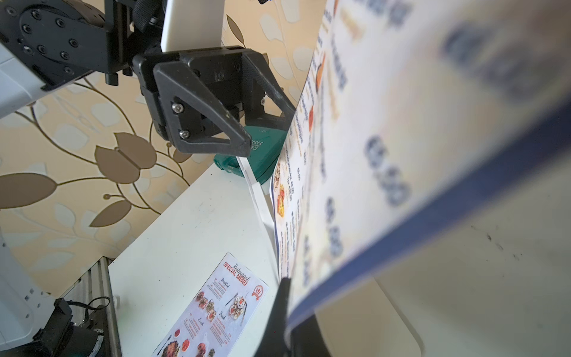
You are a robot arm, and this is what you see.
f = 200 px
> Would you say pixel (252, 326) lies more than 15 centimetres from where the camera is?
Yep.
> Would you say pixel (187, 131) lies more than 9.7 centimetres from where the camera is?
Yep.
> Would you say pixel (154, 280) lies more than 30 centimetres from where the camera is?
Yep.
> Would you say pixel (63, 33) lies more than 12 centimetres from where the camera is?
Yep.
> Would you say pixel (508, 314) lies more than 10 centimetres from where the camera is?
Yep.
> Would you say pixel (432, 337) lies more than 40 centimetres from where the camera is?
Nope.
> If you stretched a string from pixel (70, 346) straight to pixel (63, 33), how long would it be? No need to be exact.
51 centimetres.
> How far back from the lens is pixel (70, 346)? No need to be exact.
38 centimetres.
